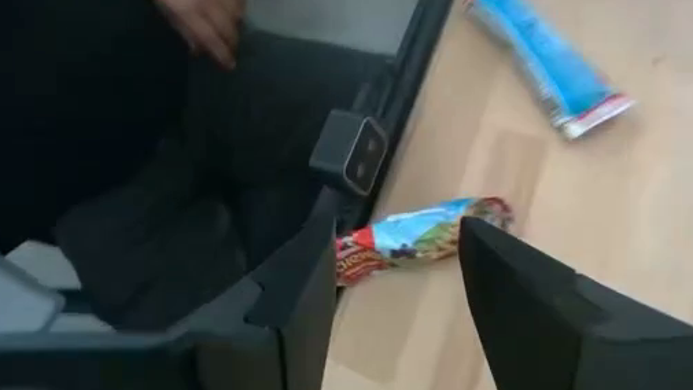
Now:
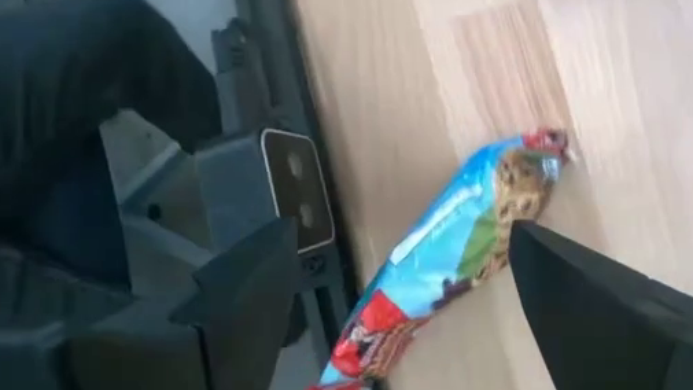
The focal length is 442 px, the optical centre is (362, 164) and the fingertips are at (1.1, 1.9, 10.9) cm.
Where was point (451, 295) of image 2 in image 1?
[403, 253]
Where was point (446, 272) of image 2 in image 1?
[408, 240]
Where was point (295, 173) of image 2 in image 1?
[369, 148]
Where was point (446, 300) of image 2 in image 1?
[399, 254]
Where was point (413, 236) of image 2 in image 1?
[405, 214]
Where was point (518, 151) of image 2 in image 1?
[480, 203]
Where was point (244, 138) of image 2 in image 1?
[358, 114]
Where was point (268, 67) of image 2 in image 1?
[390, 96]
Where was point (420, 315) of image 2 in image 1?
[381, 252]
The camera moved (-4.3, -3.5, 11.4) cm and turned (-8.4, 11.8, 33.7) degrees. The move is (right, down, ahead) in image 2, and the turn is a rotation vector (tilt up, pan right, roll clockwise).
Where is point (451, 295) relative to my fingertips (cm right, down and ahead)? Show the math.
Same point in image 1: (403, 253)
Lens distortion: small
Corrected for the turn = (403, 253) rotated by (8.4, -11.8, -33.7) degrees = (340, 179)
Disparity in y = 179 − 295 = -116 px
Pixels from centre = 179 − 164 = 15 px
Depth = (focal length × move down − pixels from centre × move ahead) ÷ disparity = (442 × (-3.5) − 15 × 11.4) ÷ (-116) = (-1547 − 171) ÷ (-116) = -1718 ÷ (-116) = 14.8 cm
Right of the camera = (x − centre x) × depth ÷ focal length = (451 − 362) × 14.8 ÷ 442 = 3.0 cm
Down from the camera = (y − centre y) × depth ÷ focal length = (295 − 164) × 14.8 ÷ 442 = 4.4 cm
From the fingertips = (right, down, depth) − fingertips = (3.0, 4.4, 14.8) − (1.1, 1.9, 10.9) = (1.9, 2.5, 3.9) cm
Would the fingertips close on that exact spot? no
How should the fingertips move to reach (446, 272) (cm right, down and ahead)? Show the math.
Same point in image 1: (408, 240)
Lens distortion: small
Corrected for the turn = (408, 240) rotated by (8.4, -11.8, -33.7) degrees = (337, 166)
Disparity in x = 337 − 446 = -109 px
Pixels from centre = 337 − 362 = -25 px
Depth = (focal length × move right − pixels from centre × move ahead) ÷ disparity = (442 × (-4.3) − (-25) × 11.4) ÷ (-109) = (-1900.6 − (-285)) ÷ (-109) = -1615.6 ÷ (-109) = 14.8 cm
Right of the camera = (x − centre x) × depth ÷ focal length = (446 − 362) × 14.8 ÷ 442 = 2.8 cm
Down from the camera = (y − centre y) × depth ÷ focal length = (272 − 164) × 14.8 ÷ 442 = 3.6 cm
From the fingertips = (right, down, depth) − fingertips = (2.8, 3.6, 14.8) − (1.1, 1.9, 10.9) = (1.7, 1.7, 3.9) cm
Would the fingertips close on that exact spot? no
